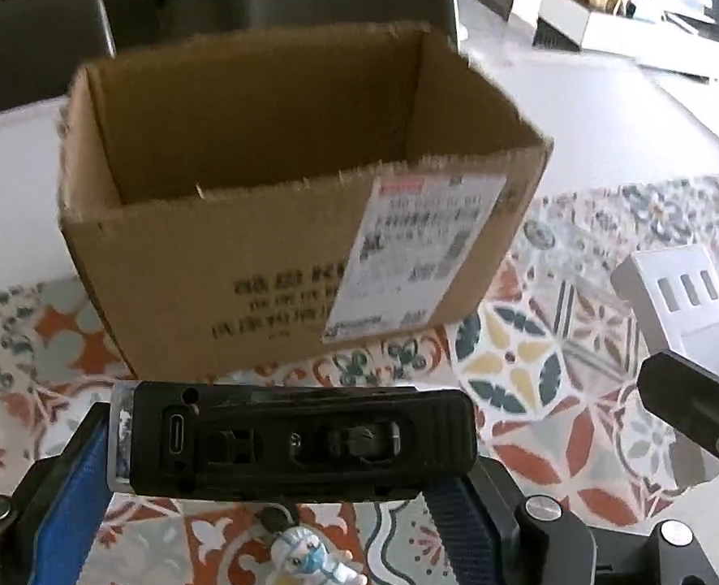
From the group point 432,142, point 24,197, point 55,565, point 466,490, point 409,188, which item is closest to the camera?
point 55,565

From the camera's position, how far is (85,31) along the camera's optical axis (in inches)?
19.42

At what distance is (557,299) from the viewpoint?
38.4 cm

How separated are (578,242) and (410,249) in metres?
0.25

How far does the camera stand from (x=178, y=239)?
0.20m

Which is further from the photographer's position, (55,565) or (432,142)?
(432,142)

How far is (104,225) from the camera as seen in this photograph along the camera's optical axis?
0.582 ft

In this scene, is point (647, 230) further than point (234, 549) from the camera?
Yes

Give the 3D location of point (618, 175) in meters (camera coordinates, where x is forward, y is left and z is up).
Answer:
(0.510, -0.304, 0.130)

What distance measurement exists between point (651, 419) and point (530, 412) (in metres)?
0.11

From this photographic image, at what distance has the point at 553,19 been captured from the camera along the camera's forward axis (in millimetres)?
2312

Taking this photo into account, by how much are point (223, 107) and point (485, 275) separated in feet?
0.67

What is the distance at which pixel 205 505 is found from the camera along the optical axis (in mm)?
256

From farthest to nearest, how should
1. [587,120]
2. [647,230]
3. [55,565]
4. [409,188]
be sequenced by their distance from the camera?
[587,120], [647,230], [409,188], [55,565]

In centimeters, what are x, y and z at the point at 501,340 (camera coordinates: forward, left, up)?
(35.3, -10.4, -3.5)

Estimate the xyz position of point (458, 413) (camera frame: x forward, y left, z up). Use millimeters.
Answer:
(96, -20, -24)

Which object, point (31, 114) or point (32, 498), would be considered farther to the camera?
point (31, 114)

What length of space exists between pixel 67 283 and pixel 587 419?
39.7 cm

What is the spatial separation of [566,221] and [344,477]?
0.42 m

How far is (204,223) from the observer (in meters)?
0.20

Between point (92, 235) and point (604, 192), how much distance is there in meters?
0.49

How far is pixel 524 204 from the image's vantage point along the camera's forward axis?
262 mm

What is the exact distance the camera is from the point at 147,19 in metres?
2.22
